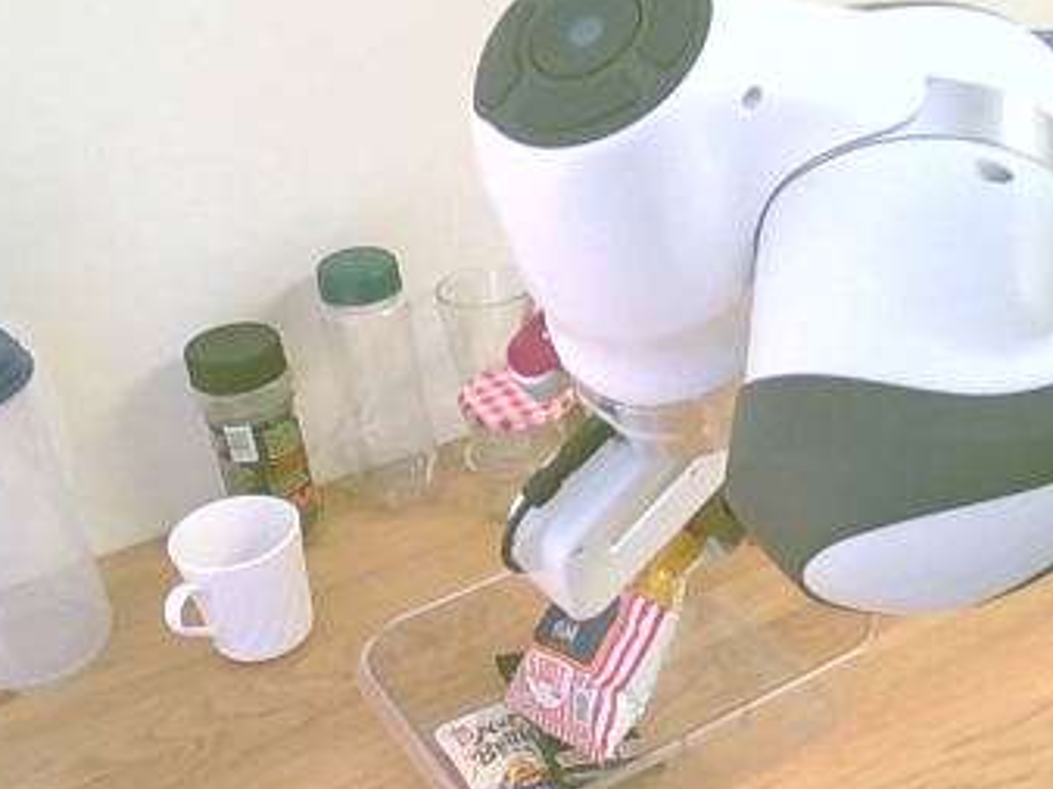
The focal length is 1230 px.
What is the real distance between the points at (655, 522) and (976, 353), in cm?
23.1
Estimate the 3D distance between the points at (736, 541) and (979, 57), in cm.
31.8
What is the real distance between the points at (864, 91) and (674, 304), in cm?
8.0
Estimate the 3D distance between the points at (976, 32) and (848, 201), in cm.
6.3
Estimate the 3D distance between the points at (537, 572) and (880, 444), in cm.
22.6
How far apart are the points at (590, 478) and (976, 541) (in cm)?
19.8
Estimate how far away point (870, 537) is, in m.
0.32
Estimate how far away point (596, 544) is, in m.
0.49
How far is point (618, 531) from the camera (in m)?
0.51
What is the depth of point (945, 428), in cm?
29.8
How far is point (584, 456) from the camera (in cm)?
46.7
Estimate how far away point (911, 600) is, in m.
0.34
